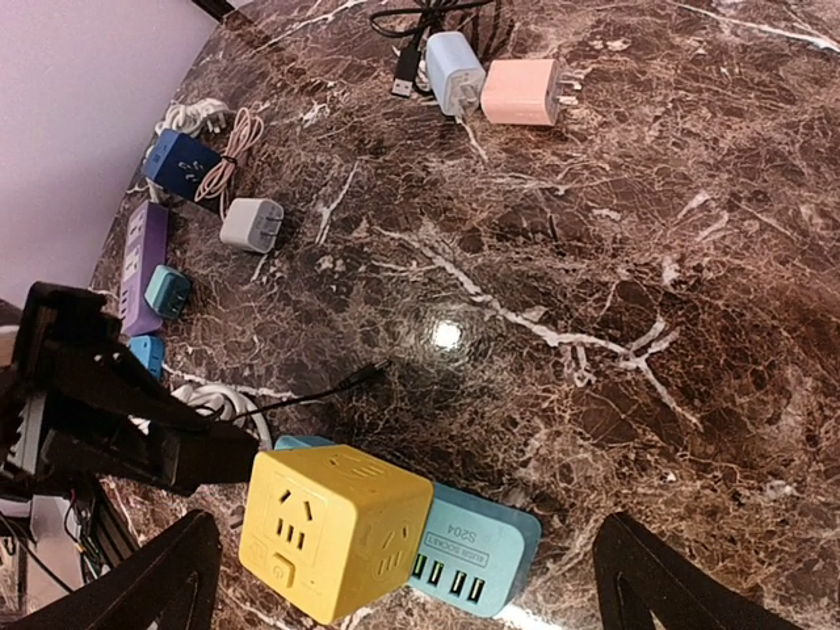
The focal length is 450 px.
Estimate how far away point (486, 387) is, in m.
0.235
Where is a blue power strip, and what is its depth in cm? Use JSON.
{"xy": [477, 550], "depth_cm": 18.4}
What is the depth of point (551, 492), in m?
0.203
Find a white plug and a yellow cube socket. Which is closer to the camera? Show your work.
White plug: pixel (252, 222), depth ~ 33.2 cm
Yellow cube socket: pixel (336, 515), depth ~ 15.4 cm
Comparison: 15.4 < 33.2
Closer to the camera: yellow cube socket
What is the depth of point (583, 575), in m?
0.183
